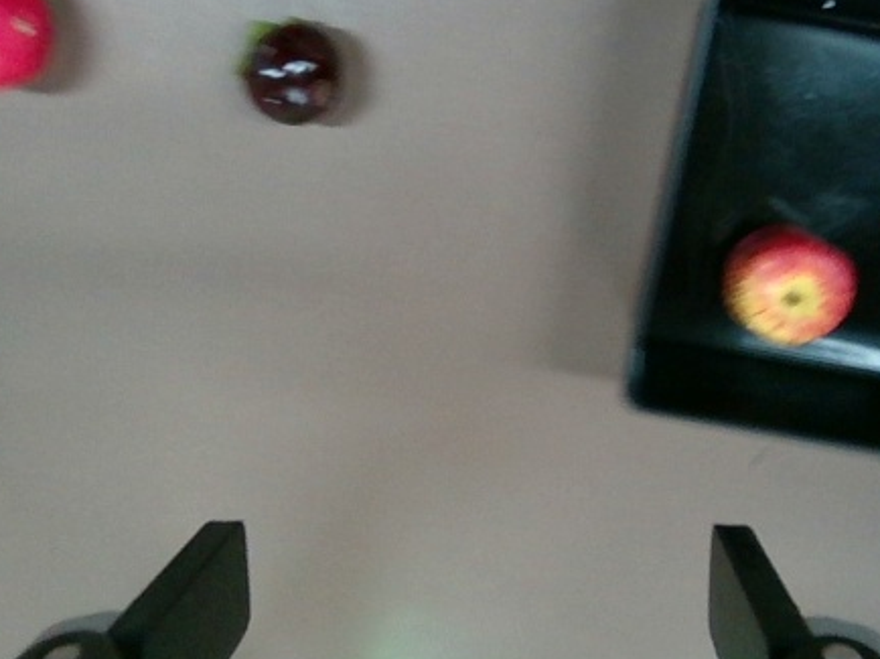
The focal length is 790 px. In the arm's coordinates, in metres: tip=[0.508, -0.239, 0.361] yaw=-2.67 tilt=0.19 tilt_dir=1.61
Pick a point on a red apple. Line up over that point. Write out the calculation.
Red apple: pixel (789, 280)
Spot straight below the gripper: (555, 217)
Offset right in the image ~ 0.136 m
Offset up in the image ~ -0.024 m
Image right, in the arm's axes = (cos(yaw), sin(yaw)) = (cos(-2.67), sin(-2.67)) = (-0.891, -0.454)
Image up, in the arm's axes = (-sin(yaw), cos(yaw)) = (0.454, -0.891)
Move = offset right * image right + offset up * image up = 0.136 * (-0.891, -0.454) + (-0.024) * (0.454, -0.891) = (-0.132, -0.040) m
Target = tip + move = (0.508, -0.239) + (-0.132, -0.040) = (0.376, -0.279) m
Distance to move = sqrt((-0.132)**2 + (-0.040)**2) = 0.138 m
Already lined up (within 0.02 m)? 0.138 >= 0.02, so no
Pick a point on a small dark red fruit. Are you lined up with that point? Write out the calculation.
Small dark red fruit: pixel (292, 61)
Spot straight below the gripper: (555, 217)
Offset right in the image ~ -0.148 m
Offset up in the image ~ 0.104 m
Image right, in the arm's axes = (cos(yaw), sin(yaw)) = (cos(-2.67), sin(-2.67)) = (-0.891, -0.454)
Image up, in the arm's axes = (-sin(yaw), cos(yaw)) = (0.454, -0.891)
Move = offset right * image right + offset up * image up = -0.148 * (-0.891, -0.454) + 0.104 * (0.454, -0.891) = (0.179, -0.025) m
Target = tip + move = (0.508, -0.239) + (0.179, -0.025) = (0.687, -0.264) m
Distance to move = sqrt(0.179**2 + (-0.025)**2) = 0.181 m
Lined up (within 0.02 m)? 0.181 >= 0.02, so no
